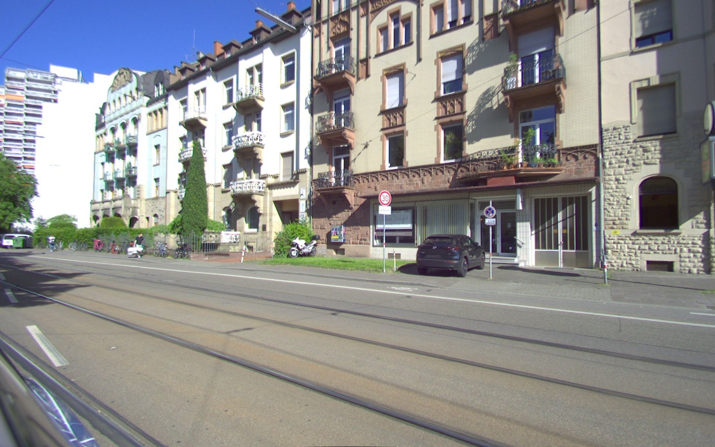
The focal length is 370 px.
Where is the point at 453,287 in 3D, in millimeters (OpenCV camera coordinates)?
(3271, 2049, 12012)

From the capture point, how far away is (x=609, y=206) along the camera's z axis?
15058 mm

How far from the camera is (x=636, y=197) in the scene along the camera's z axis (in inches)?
572

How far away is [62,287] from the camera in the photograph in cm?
1077

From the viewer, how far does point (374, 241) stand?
21.9m

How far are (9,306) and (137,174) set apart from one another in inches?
1459

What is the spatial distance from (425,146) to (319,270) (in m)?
8.98

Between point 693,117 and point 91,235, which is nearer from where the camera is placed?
point 693,117

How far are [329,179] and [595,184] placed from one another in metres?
14.6

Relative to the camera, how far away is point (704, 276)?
40.9 ft

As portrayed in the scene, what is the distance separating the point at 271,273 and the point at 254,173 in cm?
1416

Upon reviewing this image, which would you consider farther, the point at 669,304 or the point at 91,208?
the point at 91,208

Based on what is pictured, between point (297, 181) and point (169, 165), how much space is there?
18001mm

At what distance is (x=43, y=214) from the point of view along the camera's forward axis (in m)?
67.7

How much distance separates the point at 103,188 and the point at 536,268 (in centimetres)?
5101

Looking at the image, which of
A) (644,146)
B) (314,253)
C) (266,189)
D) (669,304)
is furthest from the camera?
(266,189)

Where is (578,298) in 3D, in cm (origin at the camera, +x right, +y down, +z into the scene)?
(606, 199, 992)

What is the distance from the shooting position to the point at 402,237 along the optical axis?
81.8 feet

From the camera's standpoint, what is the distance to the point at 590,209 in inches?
617

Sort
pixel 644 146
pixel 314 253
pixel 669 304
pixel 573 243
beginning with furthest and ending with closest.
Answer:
pixel 314 253, pixel 573 243, pixel 644 146, pixel 669 304

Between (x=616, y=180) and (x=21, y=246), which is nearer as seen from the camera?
(x=616, y=180)

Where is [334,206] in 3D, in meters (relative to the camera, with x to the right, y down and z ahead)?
(-1.15, -0.96, 23.90)

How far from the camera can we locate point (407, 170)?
20708 mm
